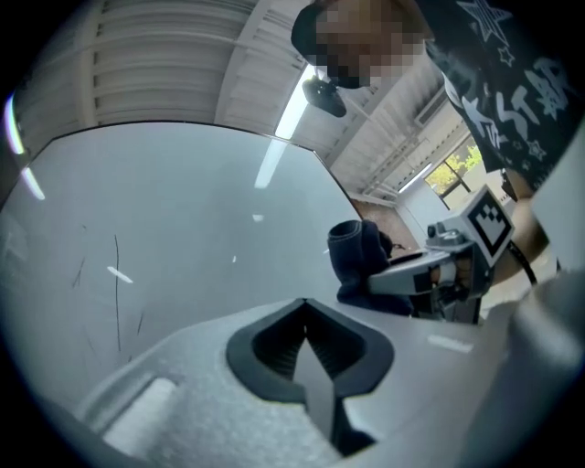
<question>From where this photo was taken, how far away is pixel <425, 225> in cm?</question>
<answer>approximately 328.8cm</answer>
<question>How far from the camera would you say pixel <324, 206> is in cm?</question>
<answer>approximately 37.8cm</answer>
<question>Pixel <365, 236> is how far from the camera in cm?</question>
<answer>approximately 14.0cm</answer>
